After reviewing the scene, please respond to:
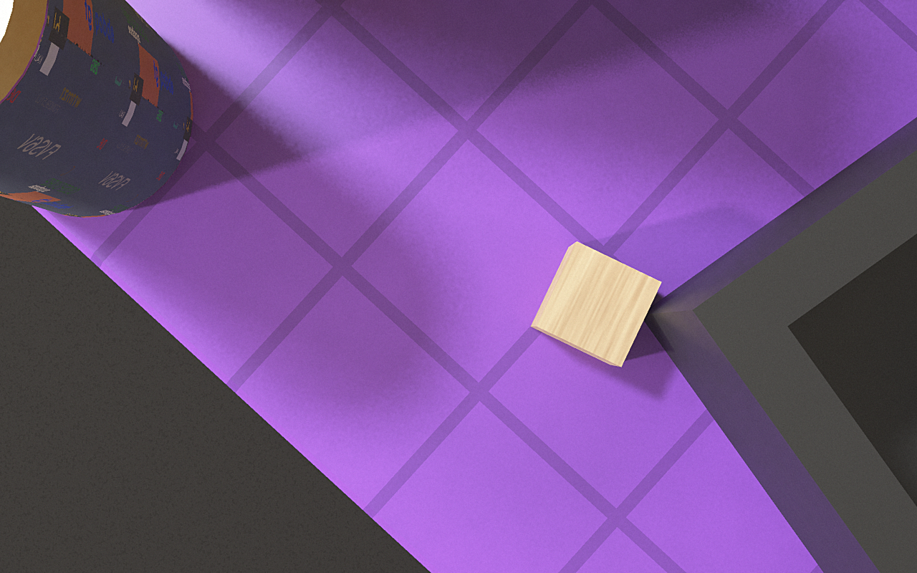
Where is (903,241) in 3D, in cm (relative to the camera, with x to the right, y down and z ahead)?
(8.9, -0.9, 27.4)

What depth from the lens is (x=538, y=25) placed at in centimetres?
35.1

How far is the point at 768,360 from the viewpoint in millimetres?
273

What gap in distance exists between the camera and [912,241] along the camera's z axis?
347 millimetres

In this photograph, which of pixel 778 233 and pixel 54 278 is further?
pixel 54 278

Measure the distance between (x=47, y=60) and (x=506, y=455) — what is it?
0.166 meters

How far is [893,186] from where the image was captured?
0.902ft

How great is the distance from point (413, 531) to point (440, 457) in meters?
0.020

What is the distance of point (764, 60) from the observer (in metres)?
0.351

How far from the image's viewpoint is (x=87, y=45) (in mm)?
245

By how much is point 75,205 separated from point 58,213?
0.035m

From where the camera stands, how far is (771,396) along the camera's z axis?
273 mm

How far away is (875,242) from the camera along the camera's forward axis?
0.274 meters

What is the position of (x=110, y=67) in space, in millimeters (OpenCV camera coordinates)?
(-67, -42, 262)

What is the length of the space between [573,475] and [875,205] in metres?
0.111

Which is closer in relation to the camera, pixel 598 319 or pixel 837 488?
pixel 837 488

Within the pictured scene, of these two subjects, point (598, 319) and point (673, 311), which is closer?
point (673, 311)
